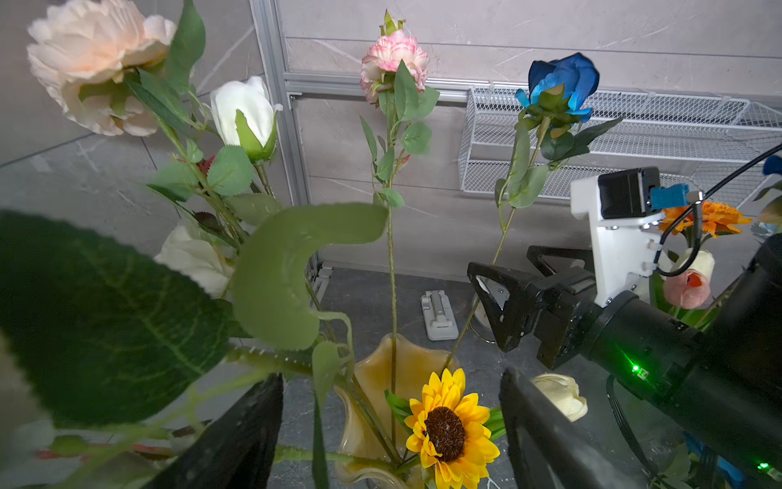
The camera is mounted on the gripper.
[request] Looking through the wrist camera, on which side of the gripper would you find the white bloom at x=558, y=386: right or left?
A. right
B. left
[reply] A
[request] Of the left or right border of the picture, which does the deep blue rose at x=571, y=72 sit away from?
A. left
B. right
[reply] A
[request] If something struck the white bloom on its left as seen in the photo, would the white bloom move toward the edge or the middle of the frame?
A. the middle
B. the edge
[reply] B
